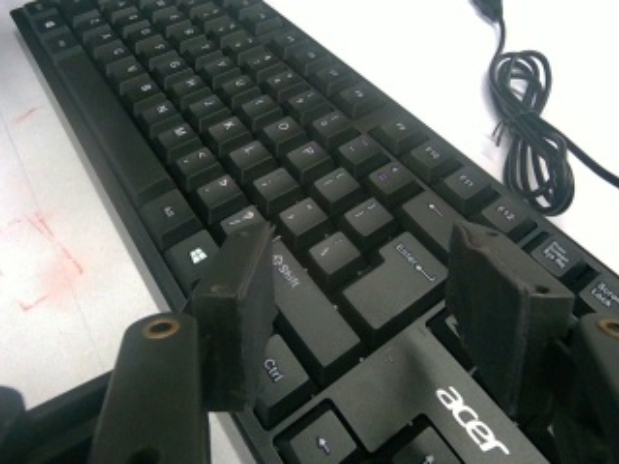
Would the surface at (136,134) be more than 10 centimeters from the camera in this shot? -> Yes
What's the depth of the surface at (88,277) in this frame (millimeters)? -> 163 millimeters
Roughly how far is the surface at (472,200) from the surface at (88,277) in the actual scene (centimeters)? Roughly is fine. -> 15 centimeters
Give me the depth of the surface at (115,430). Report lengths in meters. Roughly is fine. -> 0.05 meters
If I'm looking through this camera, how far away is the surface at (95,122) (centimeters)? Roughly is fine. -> 19 centimeters
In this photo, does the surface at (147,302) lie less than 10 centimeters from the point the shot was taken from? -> No
